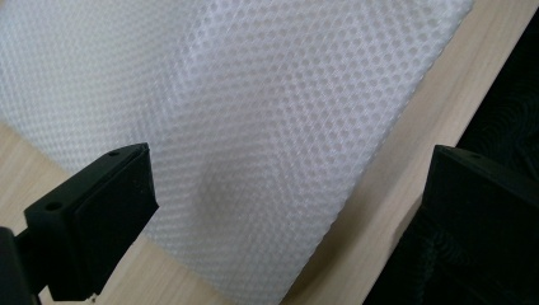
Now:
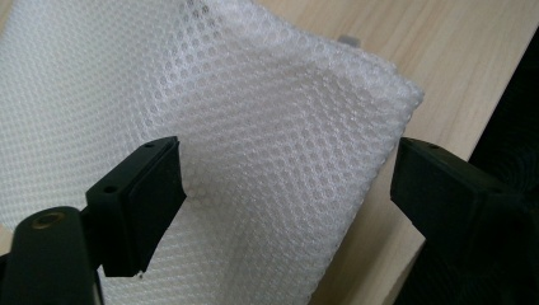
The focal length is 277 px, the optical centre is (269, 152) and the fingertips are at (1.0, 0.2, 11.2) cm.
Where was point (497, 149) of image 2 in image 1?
[504, 96]
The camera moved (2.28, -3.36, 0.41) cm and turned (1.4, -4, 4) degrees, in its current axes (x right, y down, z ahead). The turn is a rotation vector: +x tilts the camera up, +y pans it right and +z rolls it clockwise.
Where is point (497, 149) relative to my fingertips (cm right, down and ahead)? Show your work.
Same point in image 1: (504, 96)
Lens distortion: small
With the camera's turn undone = (504, 96) rotated by (-1.4, 4, -4) degrees = (533, 82)
Disparity in y = 82 − 149 = -67 px
Pixels from centre = 82 − 152 = -70 px
Depth = (focal length × move down − pixels from centre × move ahead) / disparity = (277 × (-3.36) − (-70) × 0.41) / (-67) = (-930.72 − (-28.7)) / (-67) = -902.02 / (-67) = 13.5 cm
Right of the camera ≈ 11.3 cm
Down from the camera ≈ -0.2 cm
Offset = (right, down, depth) − fingertips = (11.3, -0.2, 13.5) − (1.0, 0.2, 11.2) = (10.3, -0.4, 2.3) cm
Between the fingers? no
